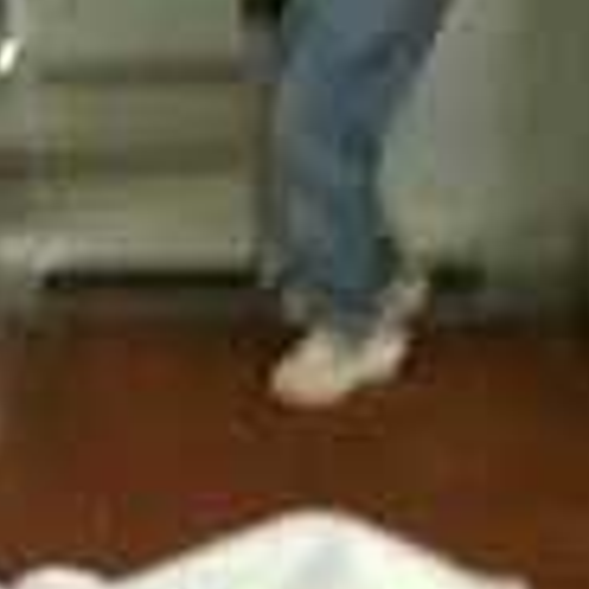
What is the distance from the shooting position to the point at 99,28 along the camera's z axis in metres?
2.51

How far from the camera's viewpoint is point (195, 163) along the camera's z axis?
103.86 inches

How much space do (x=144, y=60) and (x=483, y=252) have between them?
0.66 metres

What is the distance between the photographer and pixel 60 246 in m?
2.71

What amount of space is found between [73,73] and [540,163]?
0.79 metres

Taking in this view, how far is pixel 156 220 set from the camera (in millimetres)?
2692

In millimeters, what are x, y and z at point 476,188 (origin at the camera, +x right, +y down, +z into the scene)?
(296, -174, 2542)

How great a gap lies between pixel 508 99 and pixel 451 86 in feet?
0.30

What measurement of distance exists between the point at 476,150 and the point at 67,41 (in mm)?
707

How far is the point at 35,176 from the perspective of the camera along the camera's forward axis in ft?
8.67

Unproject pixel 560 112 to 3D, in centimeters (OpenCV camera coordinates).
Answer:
(41.3, -28.8, 246.5)

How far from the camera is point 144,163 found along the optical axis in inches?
104.00

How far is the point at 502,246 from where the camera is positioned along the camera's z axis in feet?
8.47

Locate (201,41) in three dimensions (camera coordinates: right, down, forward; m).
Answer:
(-0.158, -0.429, 2.528)

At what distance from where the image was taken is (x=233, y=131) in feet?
8.54

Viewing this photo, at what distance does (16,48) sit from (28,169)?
0.23 meters

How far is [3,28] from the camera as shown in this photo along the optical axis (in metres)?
2.50
